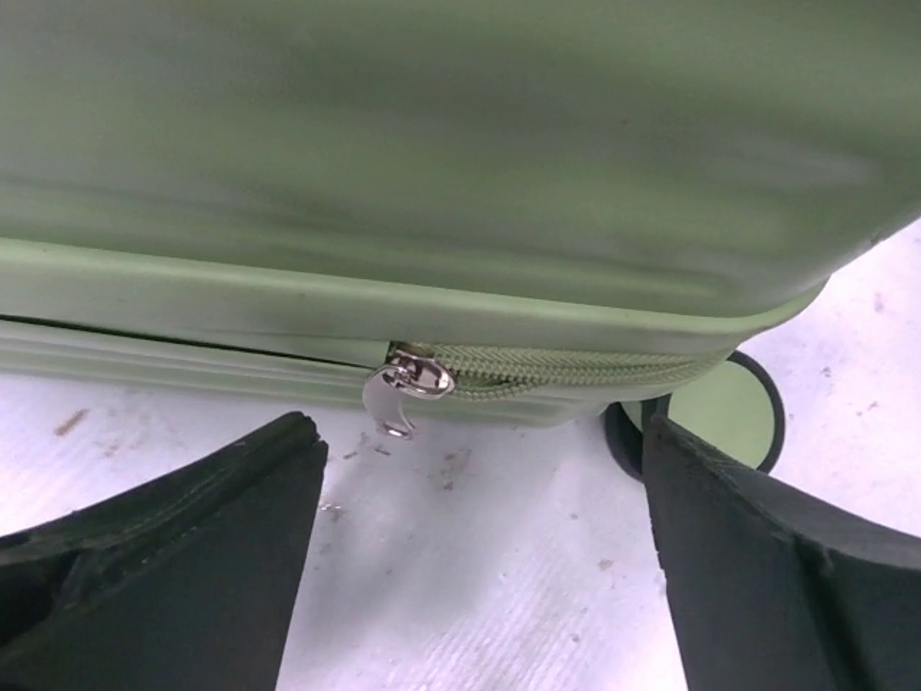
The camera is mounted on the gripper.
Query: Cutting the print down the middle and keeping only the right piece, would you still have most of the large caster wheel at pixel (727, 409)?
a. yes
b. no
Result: a. yes
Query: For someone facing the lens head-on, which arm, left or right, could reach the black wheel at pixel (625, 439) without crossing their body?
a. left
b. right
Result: a. left
